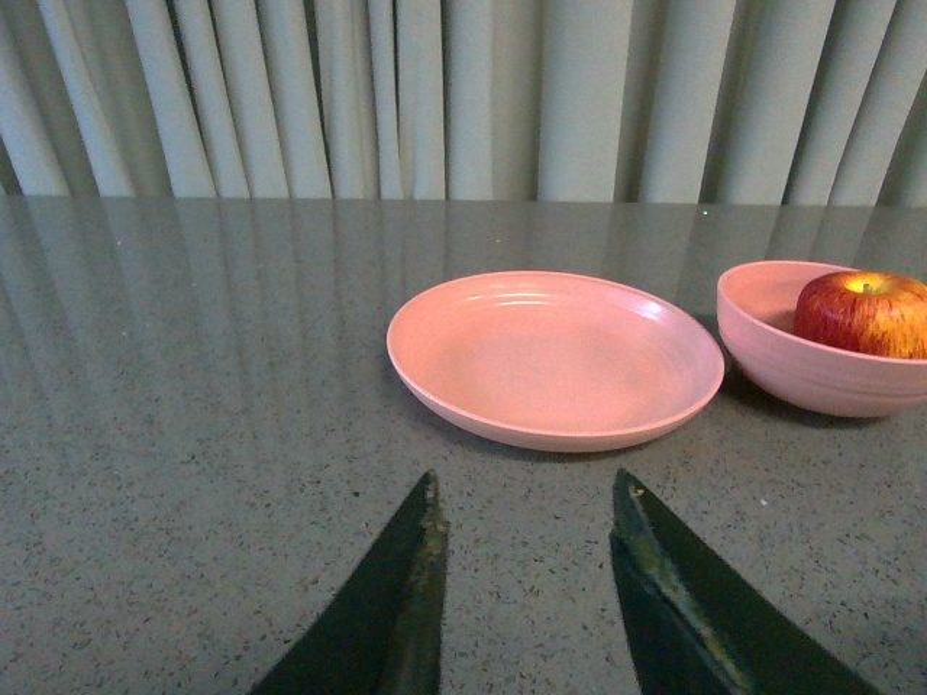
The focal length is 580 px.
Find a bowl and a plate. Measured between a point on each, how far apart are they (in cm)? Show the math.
Bowl: at (811, 369), depth ≈ 28.9 cm
Plate: at (551, 355), depth ≈ 37.5 cm
Gap in the image plane ≈ 11.9 cm
Depth gap = 37.5 - 28.9 = 8.6 cm
Distance = sqrt(gap in the image plane^2 + depth gap^2) = sqrt(11.9^2 + 8.6^2) = 14.7 cm
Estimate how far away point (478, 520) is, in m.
0.257
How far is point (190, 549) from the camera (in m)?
0.239
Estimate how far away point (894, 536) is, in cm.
25.2
